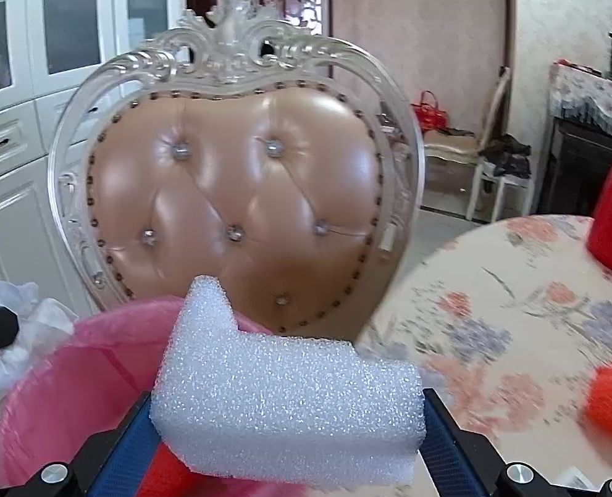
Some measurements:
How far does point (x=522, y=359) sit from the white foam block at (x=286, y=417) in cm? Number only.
32.0

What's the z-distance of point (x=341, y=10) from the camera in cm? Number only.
357.5

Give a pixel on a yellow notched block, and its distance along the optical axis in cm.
yellow notched block not found

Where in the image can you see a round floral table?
(x=564, y=324)

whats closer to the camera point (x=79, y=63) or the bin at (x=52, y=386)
bin at (x=52, y=386)

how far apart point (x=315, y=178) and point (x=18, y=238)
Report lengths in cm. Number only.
109.6

